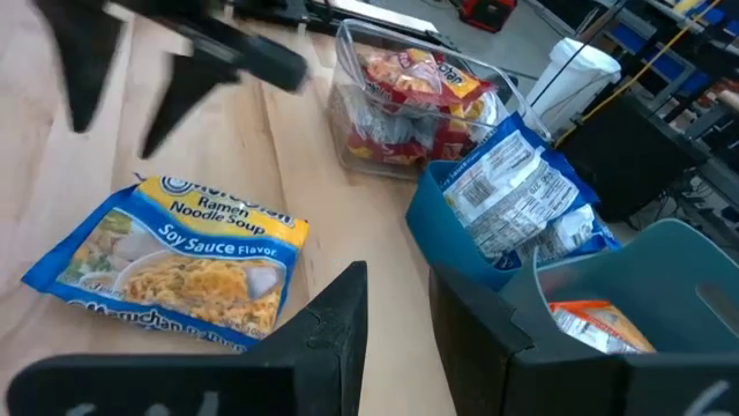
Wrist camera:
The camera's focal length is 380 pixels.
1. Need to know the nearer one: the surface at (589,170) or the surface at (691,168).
surface at (691,168)
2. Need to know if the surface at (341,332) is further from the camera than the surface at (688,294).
Nope
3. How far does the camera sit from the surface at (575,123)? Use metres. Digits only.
2.36
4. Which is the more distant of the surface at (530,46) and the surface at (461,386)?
surface at (530,46)
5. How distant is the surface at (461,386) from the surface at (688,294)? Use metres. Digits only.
0.41
